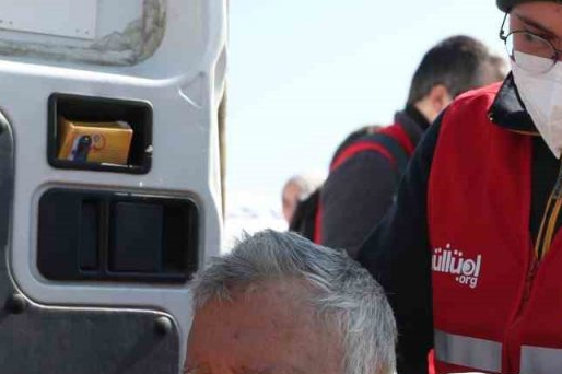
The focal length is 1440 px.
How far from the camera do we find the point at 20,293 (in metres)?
2.38

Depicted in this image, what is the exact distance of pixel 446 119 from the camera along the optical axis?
2628 millimetres

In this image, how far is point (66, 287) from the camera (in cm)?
242

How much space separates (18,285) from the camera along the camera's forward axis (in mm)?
2384

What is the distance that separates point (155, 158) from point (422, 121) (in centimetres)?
236

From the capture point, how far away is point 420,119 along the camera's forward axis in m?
4.77

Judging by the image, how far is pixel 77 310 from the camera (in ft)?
7.98

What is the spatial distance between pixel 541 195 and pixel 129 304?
2.39ft

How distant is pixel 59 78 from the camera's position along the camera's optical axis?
8.01ft

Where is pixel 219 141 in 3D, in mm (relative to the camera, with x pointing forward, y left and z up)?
(2672, 113, 83)

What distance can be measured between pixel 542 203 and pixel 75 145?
0.78 metres

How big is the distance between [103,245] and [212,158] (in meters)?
0.26

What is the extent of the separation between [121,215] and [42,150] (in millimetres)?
182

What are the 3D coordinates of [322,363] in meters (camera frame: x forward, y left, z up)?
(2.11, -0.06, -0.26)

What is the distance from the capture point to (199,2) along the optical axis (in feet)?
8.52

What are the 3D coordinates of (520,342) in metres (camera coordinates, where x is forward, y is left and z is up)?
(2.27, -0.38, -0.25)

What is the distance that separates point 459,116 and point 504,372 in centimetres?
52

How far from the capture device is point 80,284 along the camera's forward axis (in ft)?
8.00
